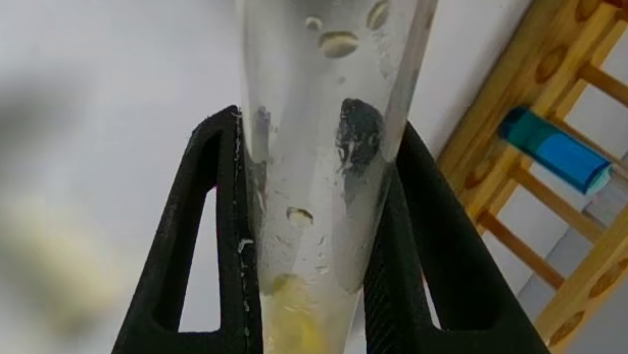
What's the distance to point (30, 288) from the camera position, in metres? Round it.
0.22 metres
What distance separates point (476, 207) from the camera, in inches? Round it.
14 inches
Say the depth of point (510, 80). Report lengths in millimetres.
295 millimetres
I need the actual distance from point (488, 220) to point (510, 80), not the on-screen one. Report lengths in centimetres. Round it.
9 centimetres
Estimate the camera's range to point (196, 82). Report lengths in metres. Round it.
0.21 metres
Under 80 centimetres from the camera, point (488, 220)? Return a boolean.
True
